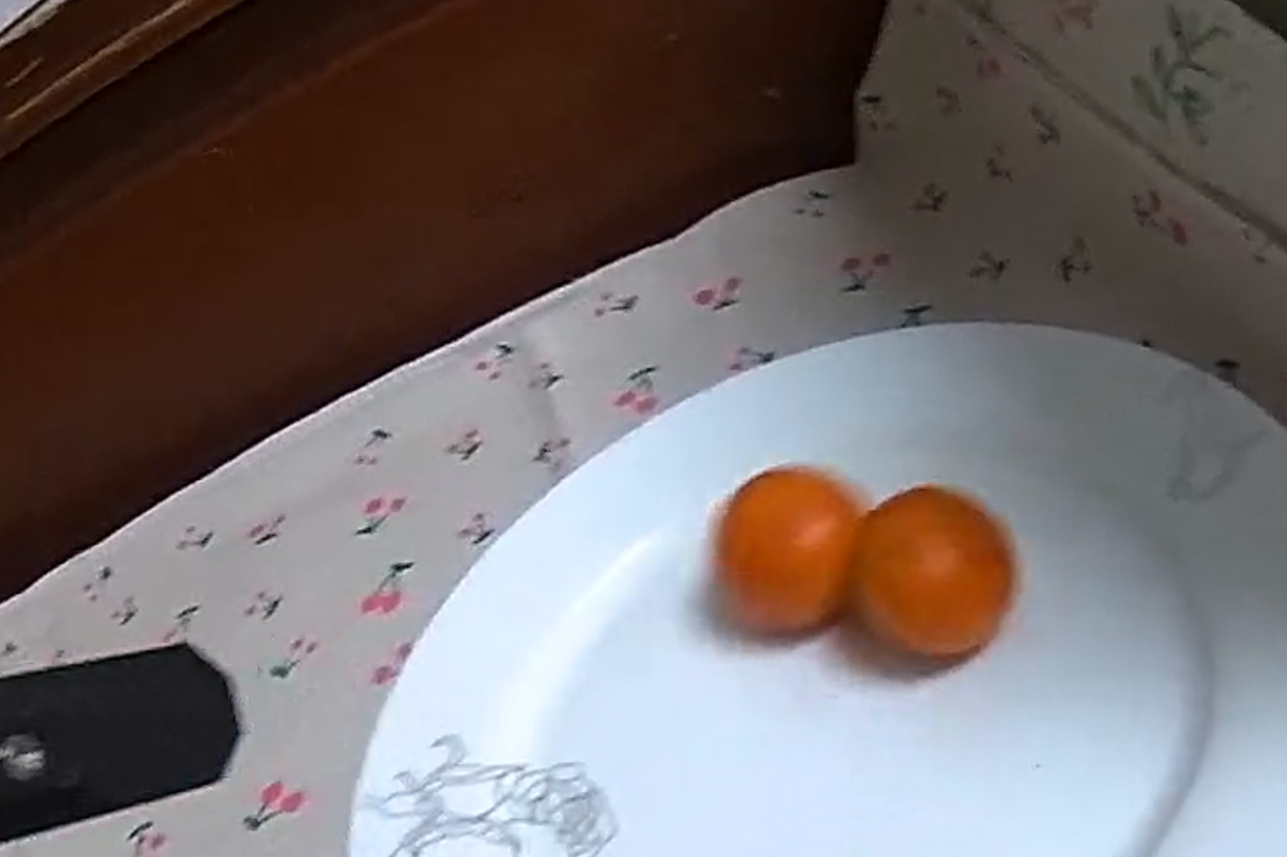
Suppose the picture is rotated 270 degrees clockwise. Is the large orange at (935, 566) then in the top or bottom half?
top
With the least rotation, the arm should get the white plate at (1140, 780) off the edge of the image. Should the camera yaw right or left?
left
